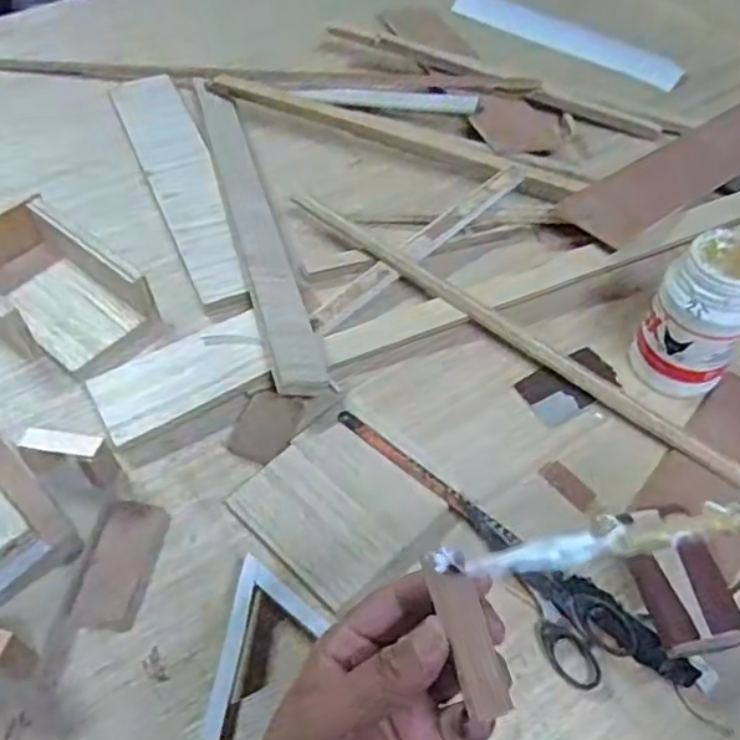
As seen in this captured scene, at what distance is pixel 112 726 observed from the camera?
1.443 feet

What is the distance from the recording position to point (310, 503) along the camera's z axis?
1.746ft

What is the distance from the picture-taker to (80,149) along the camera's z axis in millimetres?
790

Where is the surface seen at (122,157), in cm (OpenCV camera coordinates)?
(-27.0, -23.1, 78.0)

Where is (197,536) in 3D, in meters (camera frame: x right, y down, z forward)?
(-0.129, 0.125, 0.524)

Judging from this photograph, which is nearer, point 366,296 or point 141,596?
point 141,596

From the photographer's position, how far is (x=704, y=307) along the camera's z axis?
20.79 inches

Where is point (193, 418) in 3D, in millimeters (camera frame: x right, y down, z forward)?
(-145, 40, 578)

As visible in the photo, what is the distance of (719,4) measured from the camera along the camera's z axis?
3.146ft

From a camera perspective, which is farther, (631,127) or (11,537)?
(631,127)

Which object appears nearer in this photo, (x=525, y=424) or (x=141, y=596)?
(x=141, y=596)

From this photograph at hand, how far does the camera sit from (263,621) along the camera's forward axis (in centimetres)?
48.6

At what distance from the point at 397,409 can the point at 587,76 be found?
0.562 metres

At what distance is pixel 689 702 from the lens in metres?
0.453

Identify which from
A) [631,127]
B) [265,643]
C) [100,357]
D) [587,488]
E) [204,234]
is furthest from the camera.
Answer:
[631,127]

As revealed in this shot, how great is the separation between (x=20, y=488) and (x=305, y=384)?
22.4cm

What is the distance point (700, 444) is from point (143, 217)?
566 millimetres

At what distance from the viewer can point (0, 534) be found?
48.8cm

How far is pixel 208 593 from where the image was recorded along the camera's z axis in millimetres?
494

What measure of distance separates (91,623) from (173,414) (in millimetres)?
172

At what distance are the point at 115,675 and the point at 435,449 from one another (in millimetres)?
281

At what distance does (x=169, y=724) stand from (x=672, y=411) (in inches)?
17.80

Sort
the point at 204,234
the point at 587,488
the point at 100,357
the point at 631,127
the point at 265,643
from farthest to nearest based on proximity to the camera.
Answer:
the point at 631,127
the point at 204,234
the point at 100,357
the point at 587,488
the point at 265,643
